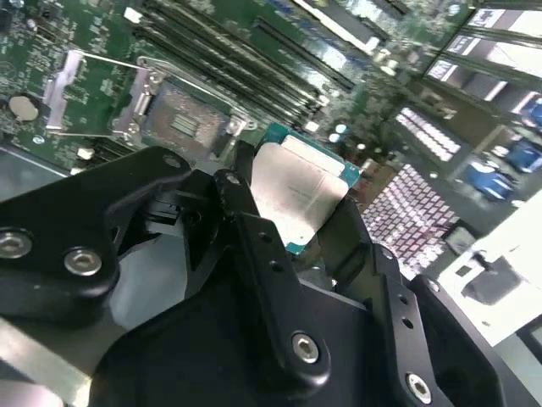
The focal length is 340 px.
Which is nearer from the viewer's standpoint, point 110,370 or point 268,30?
point 110,370

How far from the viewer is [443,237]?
0.190 m

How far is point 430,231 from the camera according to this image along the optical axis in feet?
0.700

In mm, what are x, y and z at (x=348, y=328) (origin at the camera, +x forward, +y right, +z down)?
(82, 19, 31)

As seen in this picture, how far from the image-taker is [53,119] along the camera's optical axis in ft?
0.722

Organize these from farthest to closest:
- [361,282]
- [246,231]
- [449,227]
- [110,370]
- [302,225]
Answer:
[449,227] → [302,225] → [361,282] → [246,231] → [110,370]

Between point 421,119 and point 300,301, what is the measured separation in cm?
21.6

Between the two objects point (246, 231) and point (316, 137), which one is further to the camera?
point (316, 137)

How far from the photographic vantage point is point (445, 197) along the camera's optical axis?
0.708 ft

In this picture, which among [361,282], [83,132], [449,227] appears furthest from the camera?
[83,132]

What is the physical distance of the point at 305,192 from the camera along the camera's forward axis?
14.3 cm

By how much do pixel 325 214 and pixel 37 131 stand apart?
10.33 inches

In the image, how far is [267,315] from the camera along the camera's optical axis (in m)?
0.065

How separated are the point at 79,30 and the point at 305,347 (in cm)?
27.5

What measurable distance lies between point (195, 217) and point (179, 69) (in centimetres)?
19.0

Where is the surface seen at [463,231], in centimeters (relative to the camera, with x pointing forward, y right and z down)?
(17.9, 10.4, 1.6)

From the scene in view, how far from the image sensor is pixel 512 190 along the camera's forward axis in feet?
0.569

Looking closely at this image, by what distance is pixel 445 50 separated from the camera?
0.260 meters

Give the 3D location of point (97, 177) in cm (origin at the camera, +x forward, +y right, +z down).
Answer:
(8.2, -4.3, -0.6)

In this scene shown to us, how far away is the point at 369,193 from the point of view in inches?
11.50

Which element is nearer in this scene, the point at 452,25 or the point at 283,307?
the point at 283,307

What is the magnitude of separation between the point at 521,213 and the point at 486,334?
0.418 meters

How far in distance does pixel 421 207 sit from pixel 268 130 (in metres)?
0.148
